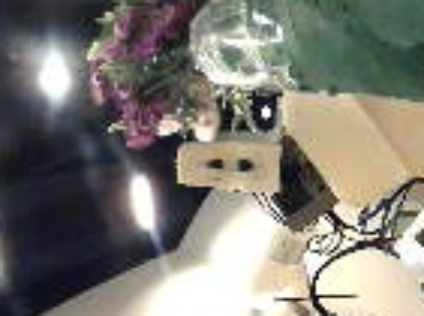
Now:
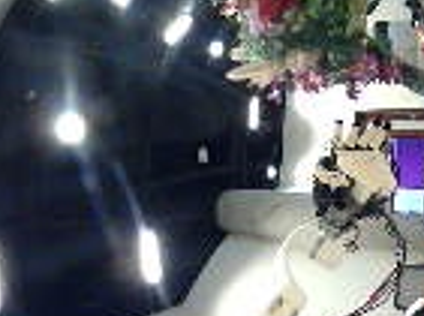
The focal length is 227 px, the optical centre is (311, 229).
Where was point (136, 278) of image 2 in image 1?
[130, 226]
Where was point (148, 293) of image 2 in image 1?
[143, 240]
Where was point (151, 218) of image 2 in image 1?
[142, 164]
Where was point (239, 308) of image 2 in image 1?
[235, 250]
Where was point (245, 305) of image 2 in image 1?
[240, 247]
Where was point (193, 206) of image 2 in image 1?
hidden
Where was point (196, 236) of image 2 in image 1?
hidden
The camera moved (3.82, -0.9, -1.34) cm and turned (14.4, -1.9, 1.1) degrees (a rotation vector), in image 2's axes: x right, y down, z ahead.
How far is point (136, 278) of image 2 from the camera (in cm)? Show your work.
Same point in image 1: (130, 226)
Lens distortion: too large to triangulate
Estimated depth ≈ 262.4 cm
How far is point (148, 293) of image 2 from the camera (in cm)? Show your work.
Same point in image 1: (143, 240)
Lens distortion: too large to triangulate
Estimated depth ≈ 279.3 cm
